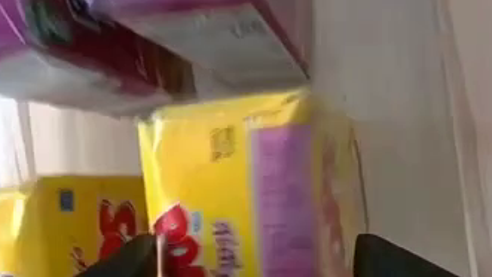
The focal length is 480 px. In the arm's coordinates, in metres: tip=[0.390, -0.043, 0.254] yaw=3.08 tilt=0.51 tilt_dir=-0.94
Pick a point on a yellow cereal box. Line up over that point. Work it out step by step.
Yellow cereal box: at (251, 252)
Spot straight below the gripper: (262, 257)
Gap right in the picture: about 0.000 m
Gap up in the picture: about 0.003 m
Picture right, in the arm's axes = (cos(yaw), sin(yaw)) = (cos(3.08), sin(3.08)) = (-0.998, 0.062)
Picture up, in the arm's axes = (-sin(yaw), cos(yaw)) = (-0.062, -0.998)
Move = gap right * picture right + gap up * picture up = 0.000 * (-0.998, 0.062) + 0.003 * (-0.062, -0.998) = (0.000, -0.003) m
Target = tip + move = (0.390, -0.043) + (0.000, -0.003) = (0.390, -0.046) m
Distance to move = sqrt(0.000^2 + (-0.003)^2) = 0.003 m
Lined up to begin with (within 0.02 m)? 0.003 < 0.02, so yes
